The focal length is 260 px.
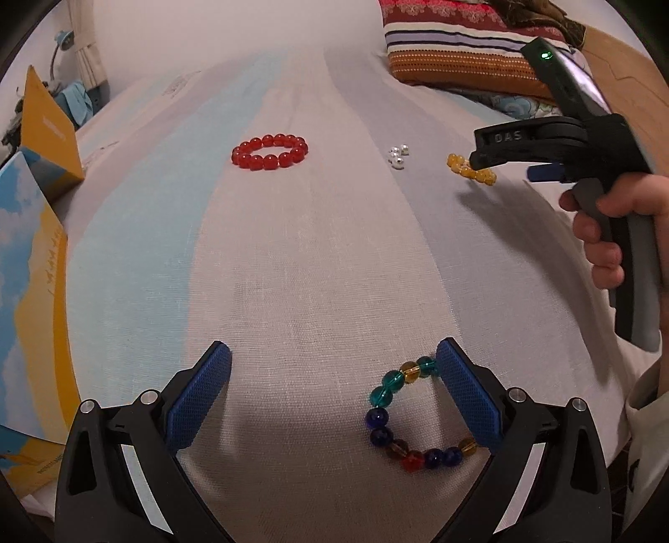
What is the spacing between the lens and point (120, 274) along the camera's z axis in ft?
0.447

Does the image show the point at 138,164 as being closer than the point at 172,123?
Yes

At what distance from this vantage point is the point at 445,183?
206 millimetres

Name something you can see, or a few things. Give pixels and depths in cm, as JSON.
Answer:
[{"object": "woven striped sheet", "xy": [313, 251], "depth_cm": 15.2}]

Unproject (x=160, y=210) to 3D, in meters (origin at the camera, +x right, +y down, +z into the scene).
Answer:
(-0.146, -0.054, 0.177)

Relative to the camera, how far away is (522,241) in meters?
0.168

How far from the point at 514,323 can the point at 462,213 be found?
0.315 feet

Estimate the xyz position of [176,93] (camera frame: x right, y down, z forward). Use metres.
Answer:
(-0.503, -0.582, 0.554)

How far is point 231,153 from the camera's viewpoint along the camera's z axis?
219 mm

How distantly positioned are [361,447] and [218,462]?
0.063 meters

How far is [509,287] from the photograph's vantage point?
14.1cm

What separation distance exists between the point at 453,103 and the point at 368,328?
0.618 metres

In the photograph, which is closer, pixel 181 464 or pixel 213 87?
pixel 181 464

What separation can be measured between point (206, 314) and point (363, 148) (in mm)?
211

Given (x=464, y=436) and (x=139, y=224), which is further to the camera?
(x=139, y=224)

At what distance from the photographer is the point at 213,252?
0.490 ft

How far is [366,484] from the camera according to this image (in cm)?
8.0

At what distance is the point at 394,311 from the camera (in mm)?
130
